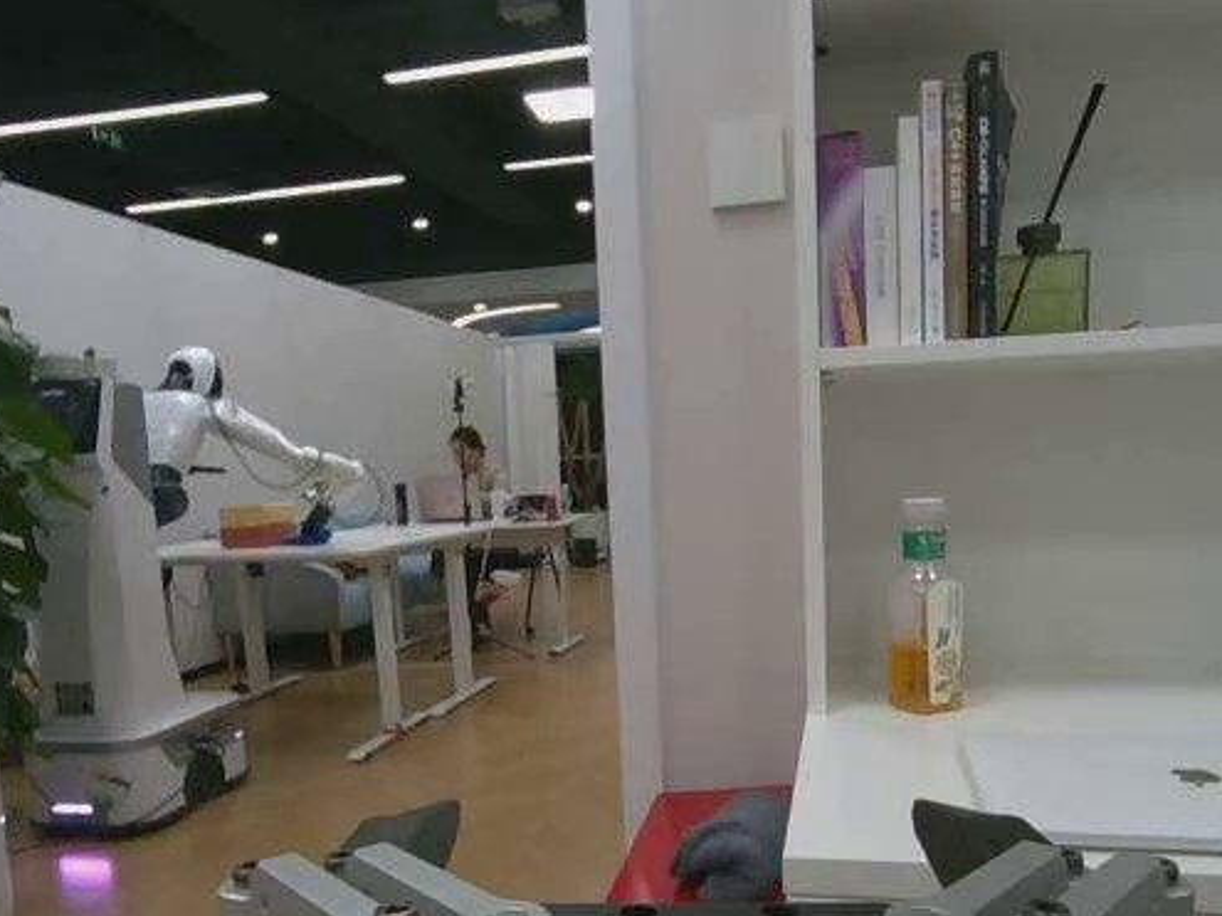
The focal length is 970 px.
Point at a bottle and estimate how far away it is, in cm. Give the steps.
Position in the image: (922, 596)
Edge pixels: (925, 499), (925, 712)
Apparent size = 712 − 499 = 213 px
Physical size ≈ 19.9 cm
Depth = focal length × physical size / apparent size = 970 × 19.9 / 213 = 90.6 cm
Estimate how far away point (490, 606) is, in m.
6.117
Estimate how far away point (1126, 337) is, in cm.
82.7
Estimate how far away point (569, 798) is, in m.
2.940
